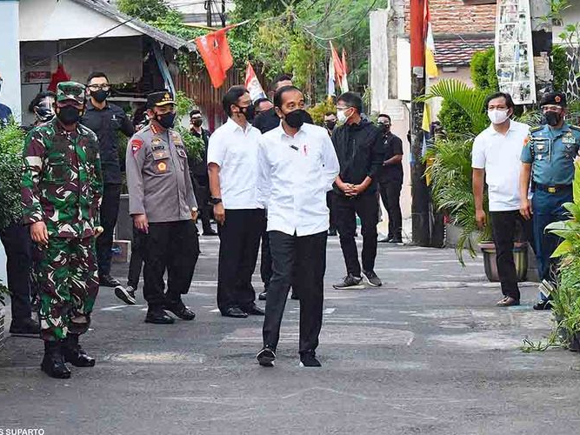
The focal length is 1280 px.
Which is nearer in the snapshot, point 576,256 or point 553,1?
point 576,256

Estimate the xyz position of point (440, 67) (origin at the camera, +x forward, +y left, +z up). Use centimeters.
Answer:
(2684, -316, 315)

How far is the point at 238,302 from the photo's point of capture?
11.7 metres

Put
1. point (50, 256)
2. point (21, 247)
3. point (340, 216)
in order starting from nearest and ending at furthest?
point (50, 256) < point (21, 247) < point (340, 216)

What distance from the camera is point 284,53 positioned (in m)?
45.3

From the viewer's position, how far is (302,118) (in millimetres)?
9164

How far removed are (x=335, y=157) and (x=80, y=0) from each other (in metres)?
8.78

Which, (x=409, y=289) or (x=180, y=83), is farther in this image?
(x=180, y=83)

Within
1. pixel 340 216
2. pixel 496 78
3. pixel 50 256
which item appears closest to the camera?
pixel 50 256

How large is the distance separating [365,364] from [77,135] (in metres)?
2.55

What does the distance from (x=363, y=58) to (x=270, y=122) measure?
3034 cm

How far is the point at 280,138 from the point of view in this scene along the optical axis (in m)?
9.24

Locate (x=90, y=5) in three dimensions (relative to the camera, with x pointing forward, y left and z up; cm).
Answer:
(1723, 269, 285)

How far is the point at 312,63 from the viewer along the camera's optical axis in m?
43.5

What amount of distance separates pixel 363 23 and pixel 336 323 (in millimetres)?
31312

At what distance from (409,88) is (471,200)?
11.3 m

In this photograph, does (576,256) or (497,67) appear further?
(497,67)

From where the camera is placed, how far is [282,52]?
1776 inches

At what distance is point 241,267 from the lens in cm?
1176

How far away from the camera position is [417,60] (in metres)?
20.8

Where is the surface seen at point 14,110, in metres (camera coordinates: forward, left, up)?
(12.94, 2.78, 1.08)

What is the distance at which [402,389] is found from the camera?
8.04 metres

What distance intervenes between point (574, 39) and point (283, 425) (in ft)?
60.4
